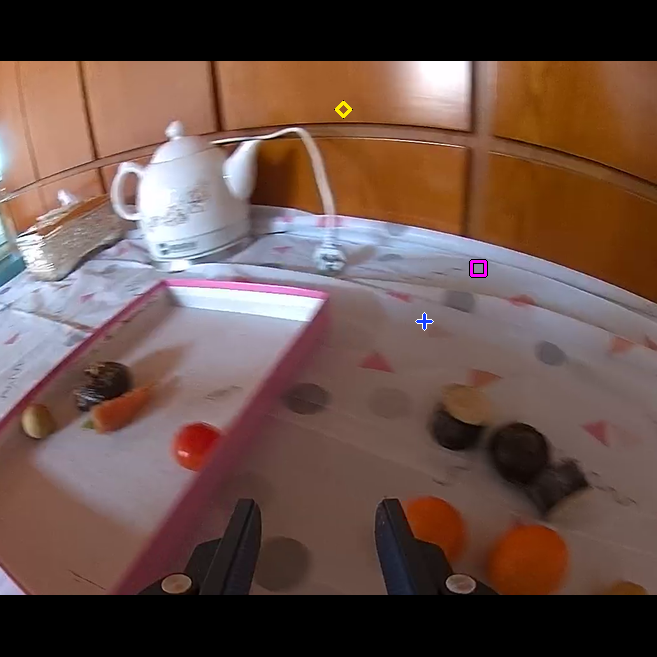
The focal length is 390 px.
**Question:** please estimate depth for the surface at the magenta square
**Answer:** 41.8 centimetres

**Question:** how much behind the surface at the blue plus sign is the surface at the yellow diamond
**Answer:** 11.1 centimetres

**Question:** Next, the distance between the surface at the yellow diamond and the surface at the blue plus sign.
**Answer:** 30.6 centimetres

